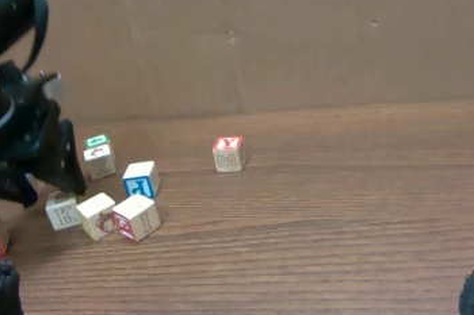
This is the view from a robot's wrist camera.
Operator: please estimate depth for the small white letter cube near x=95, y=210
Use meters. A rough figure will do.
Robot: Approximately 0.42 m.
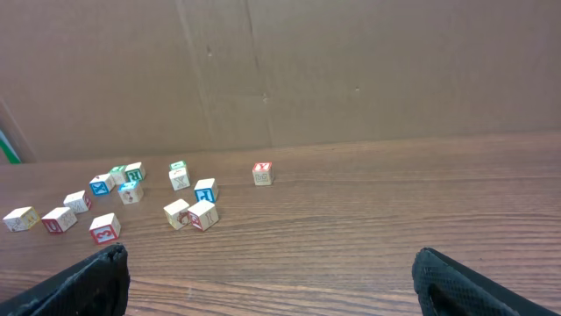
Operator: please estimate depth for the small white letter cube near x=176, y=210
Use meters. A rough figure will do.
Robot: Approximately 0.43 m.
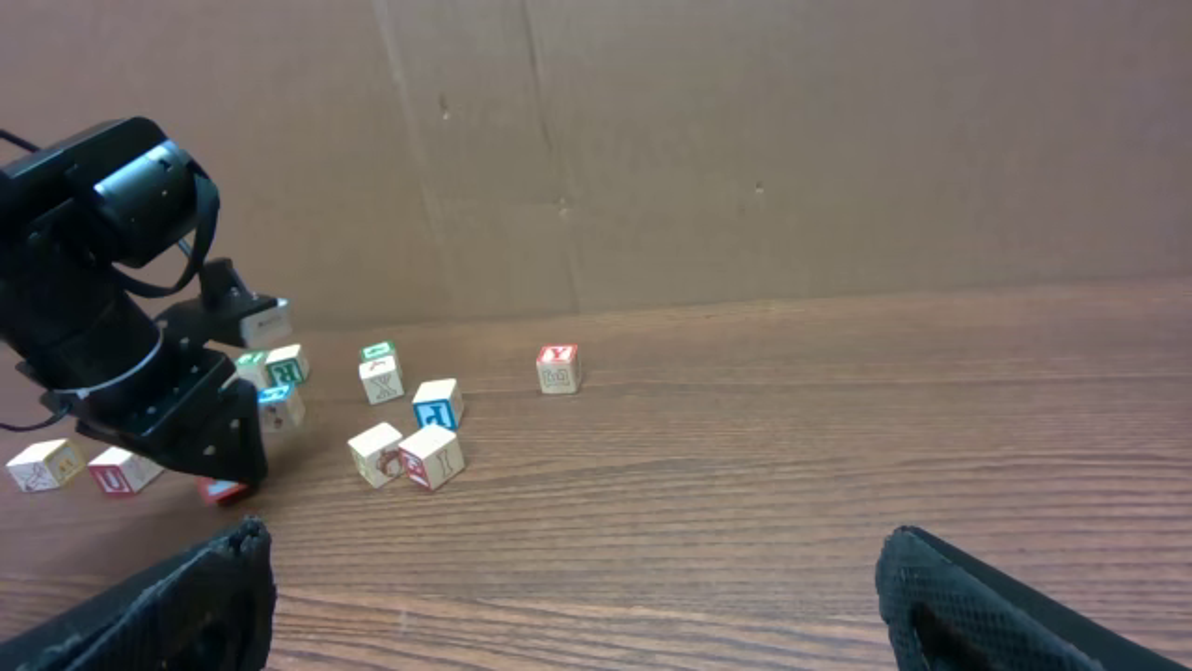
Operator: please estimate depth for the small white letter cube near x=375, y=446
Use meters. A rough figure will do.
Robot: Approximately 0.42 m.
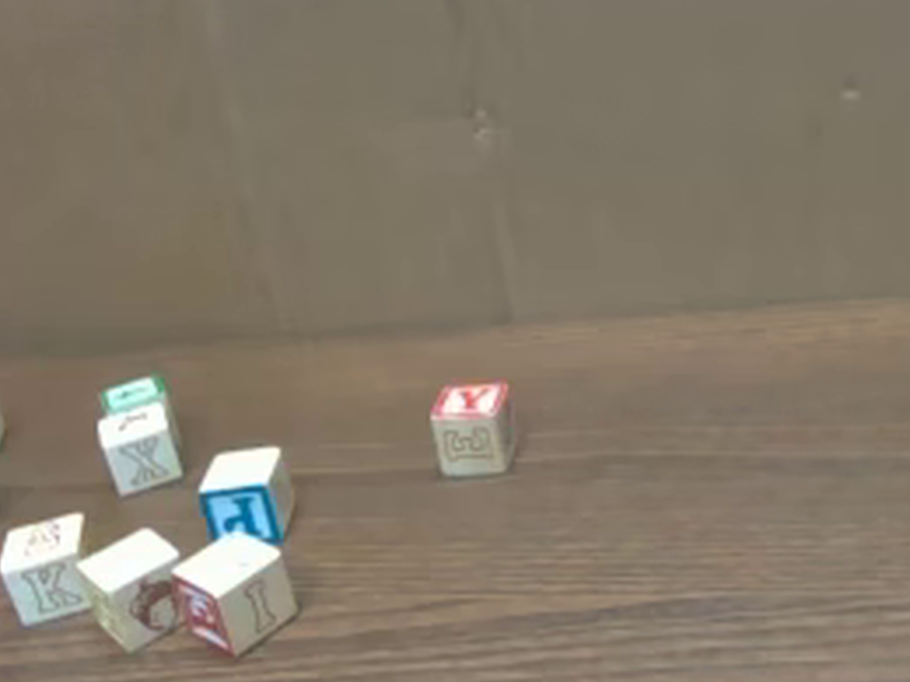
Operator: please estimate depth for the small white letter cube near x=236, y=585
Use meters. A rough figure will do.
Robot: Approximately 0.41 m.
